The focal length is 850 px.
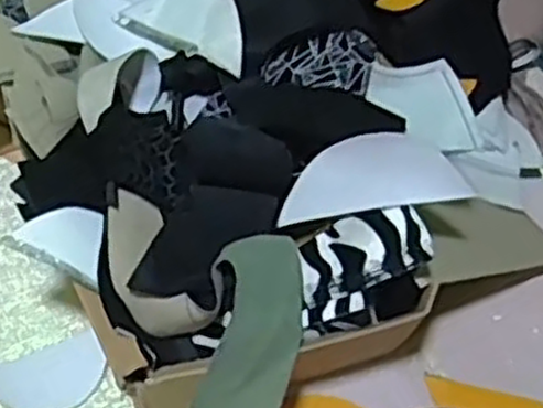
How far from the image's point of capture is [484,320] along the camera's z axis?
0.629 metres

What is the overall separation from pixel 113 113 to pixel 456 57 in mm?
258

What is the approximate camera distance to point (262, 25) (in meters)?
0.528

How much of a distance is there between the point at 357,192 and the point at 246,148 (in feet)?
0.238

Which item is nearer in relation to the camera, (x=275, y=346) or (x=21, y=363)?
(x=275, y=346)

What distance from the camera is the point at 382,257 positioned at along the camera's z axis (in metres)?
0.489

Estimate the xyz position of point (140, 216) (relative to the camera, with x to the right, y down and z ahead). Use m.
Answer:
(-0.076, 0.007, 0.487)

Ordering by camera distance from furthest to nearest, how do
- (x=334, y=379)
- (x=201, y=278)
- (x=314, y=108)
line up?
(x=334, y=379) → (x=314, y=108) → (x=201, y=278)

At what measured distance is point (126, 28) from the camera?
22.06 inches

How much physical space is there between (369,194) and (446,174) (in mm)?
44

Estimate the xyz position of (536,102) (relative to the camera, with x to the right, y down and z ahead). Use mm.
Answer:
(204, -79, 674)

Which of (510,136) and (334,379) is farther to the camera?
(510,136)

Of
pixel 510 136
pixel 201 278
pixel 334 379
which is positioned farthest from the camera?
pixel 510 136

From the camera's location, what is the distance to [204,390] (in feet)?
1.507

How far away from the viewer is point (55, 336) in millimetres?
570

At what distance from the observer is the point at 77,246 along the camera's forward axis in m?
0.475

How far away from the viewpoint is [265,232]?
48.9 centimetres

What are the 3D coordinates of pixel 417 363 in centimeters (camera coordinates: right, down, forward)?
(9.9, 10.8, 58.9)

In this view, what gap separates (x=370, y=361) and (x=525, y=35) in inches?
11.87

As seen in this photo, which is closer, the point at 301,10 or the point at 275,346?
the point at 275,346

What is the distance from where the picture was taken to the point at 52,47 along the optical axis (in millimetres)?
562

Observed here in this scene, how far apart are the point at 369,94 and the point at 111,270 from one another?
0.192 meters

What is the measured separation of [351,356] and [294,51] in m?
0.208
